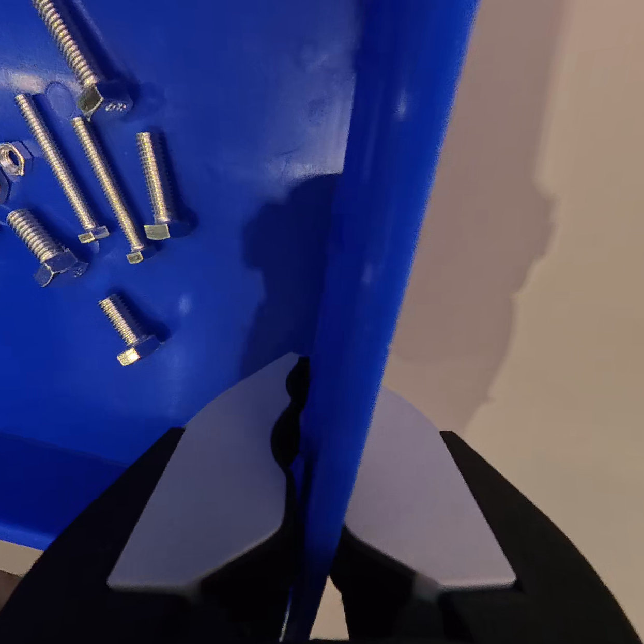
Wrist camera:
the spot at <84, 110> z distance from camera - 13.5 centimeters
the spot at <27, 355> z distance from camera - 19.3 centimeters
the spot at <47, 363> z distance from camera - 19.2 centimeters
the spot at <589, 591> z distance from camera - 5.8 centimeters
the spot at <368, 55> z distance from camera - 11.8 centimeters
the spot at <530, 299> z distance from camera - 14.5 centimeters
